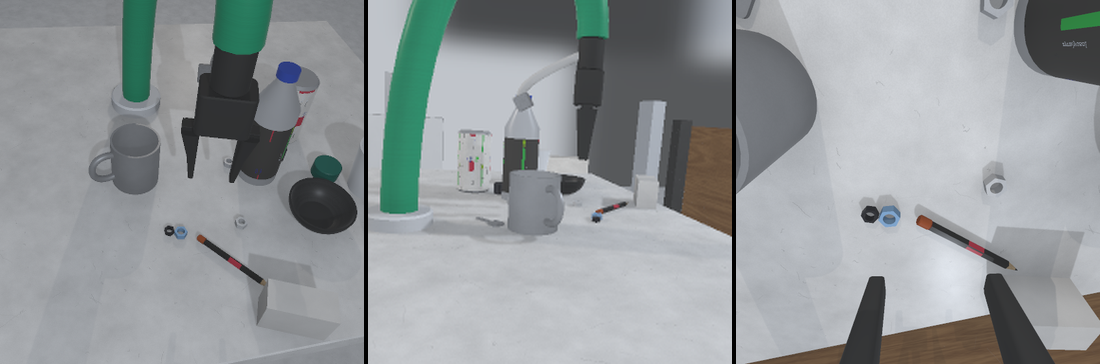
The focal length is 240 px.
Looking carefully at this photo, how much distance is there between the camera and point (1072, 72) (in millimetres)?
110

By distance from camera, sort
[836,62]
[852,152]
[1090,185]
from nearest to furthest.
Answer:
1. [836,62]
2. [852,152]
3. [1090,185]

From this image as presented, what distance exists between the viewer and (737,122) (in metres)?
0.086

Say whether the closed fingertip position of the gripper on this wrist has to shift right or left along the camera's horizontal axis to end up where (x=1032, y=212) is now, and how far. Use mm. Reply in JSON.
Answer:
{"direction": "right", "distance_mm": 94}

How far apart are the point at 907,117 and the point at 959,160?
0.052 metres

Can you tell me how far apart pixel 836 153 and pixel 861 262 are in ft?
0.379

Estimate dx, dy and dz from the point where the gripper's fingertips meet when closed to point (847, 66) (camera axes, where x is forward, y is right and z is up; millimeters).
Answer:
(39, -52, 120)

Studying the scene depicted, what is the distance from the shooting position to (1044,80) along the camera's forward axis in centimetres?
15.7

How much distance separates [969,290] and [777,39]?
10.80 inches

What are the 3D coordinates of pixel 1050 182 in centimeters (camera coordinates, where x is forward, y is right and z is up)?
(19.6, 11.0, 0.0)

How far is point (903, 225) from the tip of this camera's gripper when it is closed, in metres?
0.106

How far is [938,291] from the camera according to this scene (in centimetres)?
26.0

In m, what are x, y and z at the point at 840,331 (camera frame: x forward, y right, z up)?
(0.291, -0.095, -0.184)

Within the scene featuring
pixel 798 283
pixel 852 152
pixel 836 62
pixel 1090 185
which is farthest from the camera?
pixel 798 283

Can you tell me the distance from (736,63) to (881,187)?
0.392 feet

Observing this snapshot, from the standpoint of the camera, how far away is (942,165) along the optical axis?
7.29 inches

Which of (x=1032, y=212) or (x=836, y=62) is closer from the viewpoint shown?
(x=836, y=62)

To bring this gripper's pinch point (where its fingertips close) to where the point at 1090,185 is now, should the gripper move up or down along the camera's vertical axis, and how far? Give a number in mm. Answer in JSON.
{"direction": "up", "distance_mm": 45}

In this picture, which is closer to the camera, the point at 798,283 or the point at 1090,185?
the point at 1090,185

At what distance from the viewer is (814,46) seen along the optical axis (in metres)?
0.143

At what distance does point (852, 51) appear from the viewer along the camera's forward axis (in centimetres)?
14.5

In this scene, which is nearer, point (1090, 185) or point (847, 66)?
point (847, 66)

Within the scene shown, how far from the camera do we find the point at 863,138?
172mm

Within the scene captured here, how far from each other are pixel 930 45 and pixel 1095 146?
5.70 inches

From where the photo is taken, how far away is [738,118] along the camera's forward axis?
0.281ft

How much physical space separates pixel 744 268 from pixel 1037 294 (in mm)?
290

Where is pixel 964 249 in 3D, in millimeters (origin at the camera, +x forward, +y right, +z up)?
(230, 45, -65)
